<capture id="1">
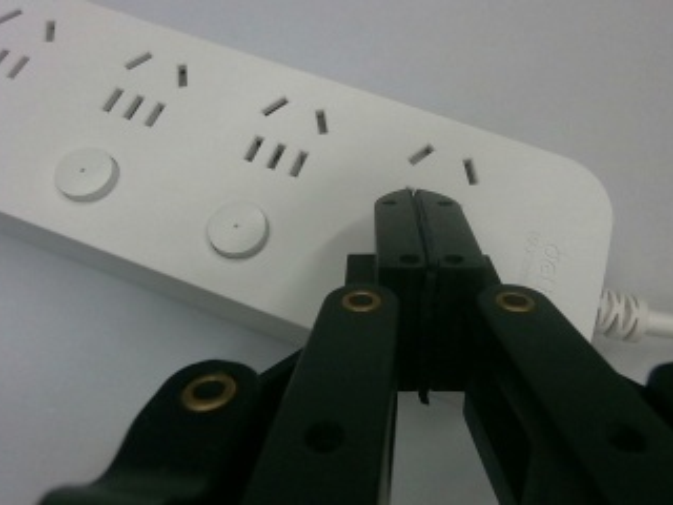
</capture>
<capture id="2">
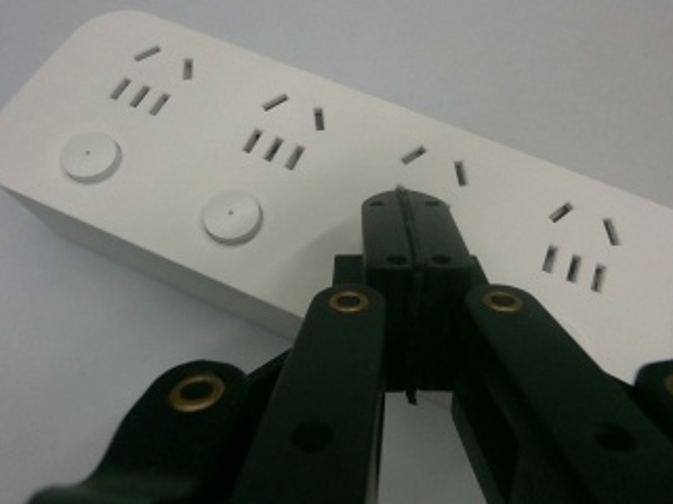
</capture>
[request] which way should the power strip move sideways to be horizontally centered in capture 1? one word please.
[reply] Right.
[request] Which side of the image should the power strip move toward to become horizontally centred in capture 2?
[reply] Right.
